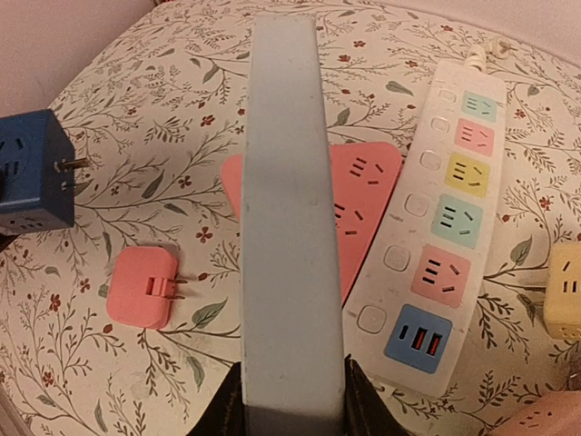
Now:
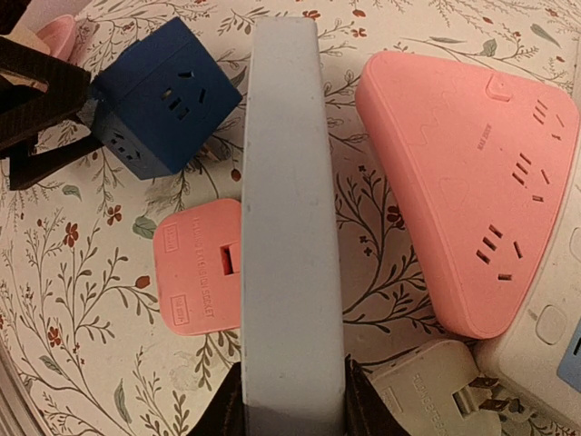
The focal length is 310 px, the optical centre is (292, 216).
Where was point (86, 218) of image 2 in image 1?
[65, 290]
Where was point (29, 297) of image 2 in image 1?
[26, 353]
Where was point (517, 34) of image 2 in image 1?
[372, 96]
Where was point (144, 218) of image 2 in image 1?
[105, 285]
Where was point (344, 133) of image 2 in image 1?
[227, 212]
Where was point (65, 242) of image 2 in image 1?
[51, 309]
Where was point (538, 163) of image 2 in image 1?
[352, 207]
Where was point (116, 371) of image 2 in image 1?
[95, 394]
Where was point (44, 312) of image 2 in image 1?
[38, 361]
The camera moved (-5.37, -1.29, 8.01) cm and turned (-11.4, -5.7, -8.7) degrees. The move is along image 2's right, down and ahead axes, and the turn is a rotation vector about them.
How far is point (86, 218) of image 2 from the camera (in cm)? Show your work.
Same point in image 1: (65, 290)
Lens distortion: too large to triangulate
Depth by eye ≈ 18.9 cm
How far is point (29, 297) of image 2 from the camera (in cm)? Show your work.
Same point in image 1: (26, 353)
Lens distortion: too large to triangulate
Depth by eye ≈ 18.0 cm
